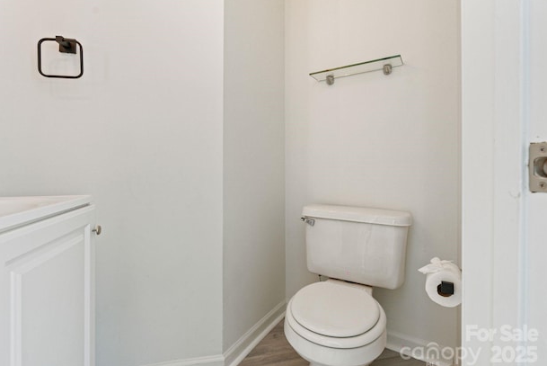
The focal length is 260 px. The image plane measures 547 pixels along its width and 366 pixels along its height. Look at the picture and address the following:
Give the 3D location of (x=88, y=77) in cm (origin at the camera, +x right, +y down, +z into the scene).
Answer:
(-79, -45, 110)

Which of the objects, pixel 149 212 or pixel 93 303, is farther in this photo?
pixel 149 212

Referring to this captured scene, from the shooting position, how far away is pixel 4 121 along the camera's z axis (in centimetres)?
103

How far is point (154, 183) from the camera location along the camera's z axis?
46.2 inches

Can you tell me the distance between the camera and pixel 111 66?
1122 millimetres

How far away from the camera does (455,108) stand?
1.27 metres

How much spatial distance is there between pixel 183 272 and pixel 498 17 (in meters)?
1.30

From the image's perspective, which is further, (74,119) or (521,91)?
(74,119)

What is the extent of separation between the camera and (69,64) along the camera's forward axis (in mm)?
1079

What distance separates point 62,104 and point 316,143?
51.7 inches

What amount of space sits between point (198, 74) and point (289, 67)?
772 mm

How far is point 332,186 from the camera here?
1.62m

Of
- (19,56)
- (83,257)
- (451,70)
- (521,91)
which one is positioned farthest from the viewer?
(451,70)

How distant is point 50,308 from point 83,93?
0.88 metres

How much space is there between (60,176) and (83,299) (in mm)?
567

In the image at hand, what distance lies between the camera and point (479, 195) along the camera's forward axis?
1.22 feet

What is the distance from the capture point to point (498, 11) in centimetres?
35

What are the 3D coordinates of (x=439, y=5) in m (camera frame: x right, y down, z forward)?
(0.83, -0.88, 1.30)

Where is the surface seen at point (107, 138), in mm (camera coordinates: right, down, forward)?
(-727, -195, 1121)

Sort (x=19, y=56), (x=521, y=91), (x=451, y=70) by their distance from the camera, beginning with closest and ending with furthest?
(x=521, y=91), (x=19, y=56), (x=451, y=70)

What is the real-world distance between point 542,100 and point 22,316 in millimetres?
947

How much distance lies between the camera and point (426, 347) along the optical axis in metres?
1.36

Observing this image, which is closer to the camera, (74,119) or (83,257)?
(83,257)
